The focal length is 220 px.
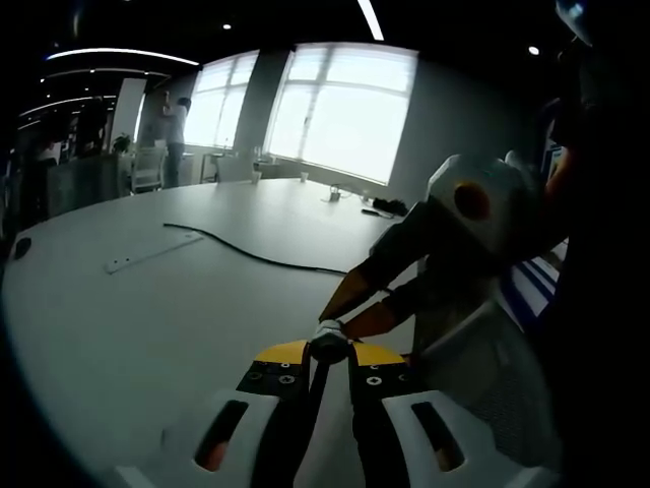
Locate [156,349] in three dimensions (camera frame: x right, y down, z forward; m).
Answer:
(-0.243, 0.146, 0.204)

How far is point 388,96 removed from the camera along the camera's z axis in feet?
6.483

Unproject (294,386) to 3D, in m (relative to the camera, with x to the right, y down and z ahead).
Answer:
(-0.013, 0.054, 0.069)

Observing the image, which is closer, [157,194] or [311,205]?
[157,194]

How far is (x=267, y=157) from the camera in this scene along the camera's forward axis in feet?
9.048

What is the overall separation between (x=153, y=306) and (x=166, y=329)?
0.062 meters

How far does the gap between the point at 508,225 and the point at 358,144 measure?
98.82 inches

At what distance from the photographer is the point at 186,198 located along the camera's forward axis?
799mm

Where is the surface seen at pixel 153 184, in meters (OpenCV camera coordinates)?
(-2.398, -0.839, 2.137)

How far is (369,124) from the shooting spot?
2183 millimetres

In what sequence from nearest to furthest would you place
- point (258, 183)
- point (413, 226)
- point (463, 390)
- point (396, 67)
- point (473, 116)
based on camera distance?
point (413, 226), point (463, 390), point (258, 183), point (473, 116), point (396, 67)

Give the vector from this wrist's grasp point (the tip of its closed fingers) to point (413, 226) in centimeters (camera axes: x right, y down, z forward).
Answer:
(6.8, -7.5, 5.5)

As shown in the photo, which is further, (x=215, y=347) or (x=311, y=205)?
(x=311, y=205)

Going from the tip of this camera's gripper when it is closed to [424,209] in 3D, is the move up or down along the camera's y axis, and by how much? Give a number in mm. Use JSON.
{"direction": "up", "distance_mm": 90}

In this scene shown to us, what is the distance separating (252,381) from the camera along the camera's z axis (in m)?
0.069

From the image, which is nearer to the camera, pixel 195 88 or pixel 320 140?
pixel 320 140

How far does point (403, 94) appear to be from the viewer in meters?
1.897

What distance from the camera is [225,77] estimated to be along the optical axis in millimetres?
2733

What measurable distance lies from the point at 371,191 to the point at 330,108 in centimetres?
120.6

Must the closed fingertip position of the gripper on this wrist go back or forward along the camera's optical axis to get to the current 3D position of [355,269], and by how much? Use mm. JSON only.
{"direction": "forward", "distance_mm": 49}

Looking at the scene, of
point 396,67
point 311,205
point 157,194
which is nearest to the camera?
point 157,194

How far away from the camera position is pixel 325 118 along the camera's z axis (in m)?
2.378

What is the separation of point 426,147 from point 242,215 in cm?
202.8

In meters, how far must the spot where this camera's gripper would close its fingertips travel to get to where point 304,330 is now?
0.243

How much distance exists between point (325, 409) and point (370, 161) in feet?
8.059

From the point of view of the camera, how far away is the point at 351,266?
0.598 metres

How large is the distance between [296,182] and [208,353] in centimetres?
173.5
